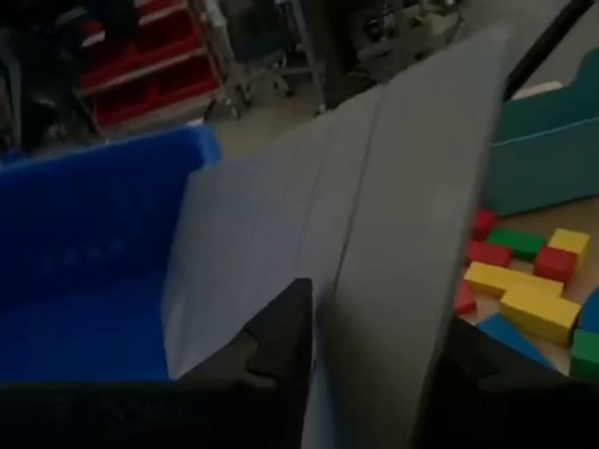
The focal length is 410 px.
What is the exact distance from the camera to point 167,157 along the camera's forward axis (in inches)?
20.01

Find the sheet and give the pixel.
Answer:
(382, 225)

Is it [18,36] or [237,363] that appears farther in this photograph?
[18,36]

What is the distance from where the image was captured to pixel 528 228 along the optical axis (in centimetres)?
48.3

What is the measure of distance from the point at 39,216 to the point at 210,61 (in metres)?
2.971

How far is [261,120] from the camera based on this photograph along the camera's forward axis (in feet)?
10.234

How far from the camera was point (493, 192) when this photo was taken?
1.572ft

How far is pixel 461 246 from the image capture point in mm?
70

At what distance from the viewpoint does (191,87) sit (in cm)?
328.9

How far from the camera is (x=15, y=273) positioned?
1.855 feet

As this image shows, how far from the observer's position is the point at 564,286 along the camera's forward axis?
399 mm

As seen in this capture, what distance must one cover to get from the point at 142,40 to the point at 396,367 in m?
3.522

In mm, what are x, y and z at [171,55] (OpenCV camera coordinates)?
(-977, -1294, 3106)

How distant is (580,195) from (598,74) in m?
0.183

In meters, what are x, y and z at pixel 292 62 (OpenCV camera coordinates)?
(-0.059, -1.428, 3.572)

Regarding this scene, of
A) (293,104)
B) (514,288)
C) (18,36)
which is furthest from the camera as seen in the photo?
(293,104)

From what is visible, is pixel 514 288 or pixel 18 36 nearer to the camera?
pixel 18 36

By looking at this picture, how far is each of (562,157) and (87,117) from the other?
3776 millimetres
